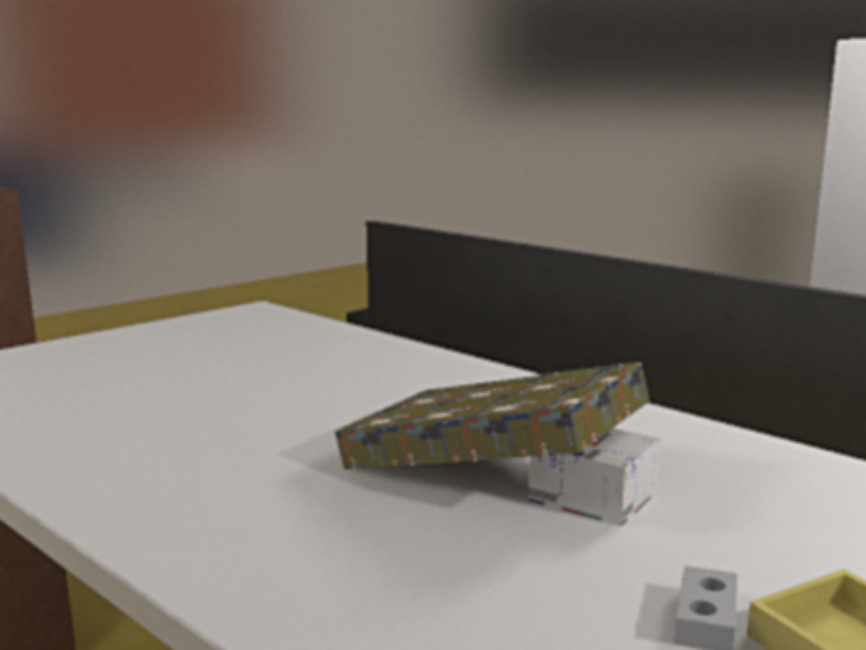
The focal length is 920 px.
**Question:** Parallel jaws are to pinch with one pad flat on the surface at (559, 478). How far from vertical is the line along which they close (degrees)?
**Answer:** 90°

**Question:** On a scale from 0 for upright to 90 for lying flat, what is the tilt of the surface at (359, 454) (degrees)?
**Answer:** 0°

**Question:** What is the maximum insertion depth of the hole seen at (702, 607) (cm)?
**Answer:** 1 cm

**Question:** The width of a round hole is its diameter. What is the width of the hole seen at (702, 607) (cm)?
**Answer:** 2 cm

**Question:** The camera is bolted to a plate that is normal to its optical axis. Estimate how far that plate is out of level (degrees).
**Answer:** 76°

